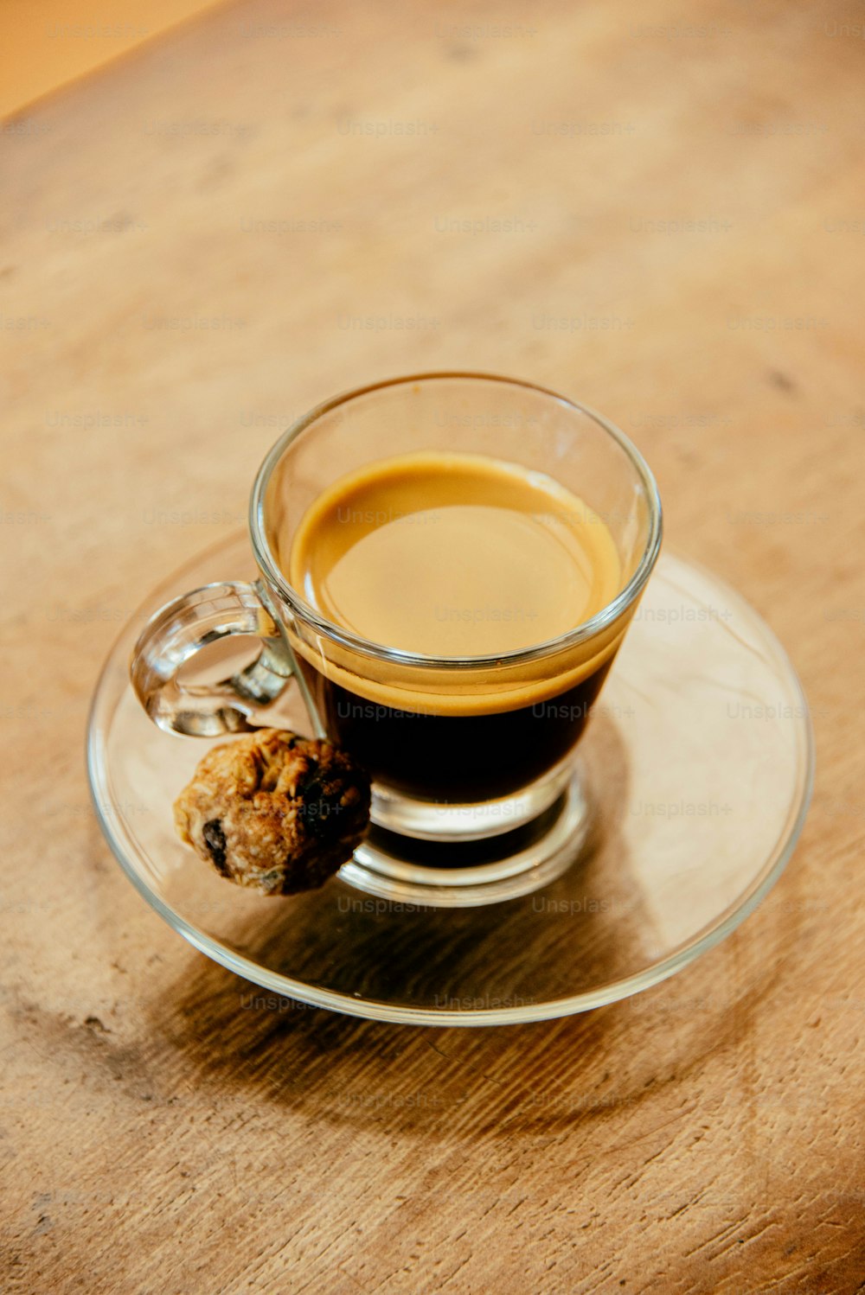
[request] open gripper how much for the round clear saucer @ (x=565, y=936) in metres?
[reply] Roughly 0.11 m.
[request] Quick check: how far is the glass espresso cup @ (x=383, y=688) from the round clear saucer @ (x=565, y=936) in metres?
[reply] About 0.05 m apart.
[request] What's the glass espresso cup's width in metres?
[reply] Around 0.06 m across.
[request] Could you tell me how long the cup base is in the real world in metres?
[reply] Around 0.04 m, longest side.
[request] From where this photo was taken, how far away is the cup base in metres?
[reply] About 0.28 m from the camera.
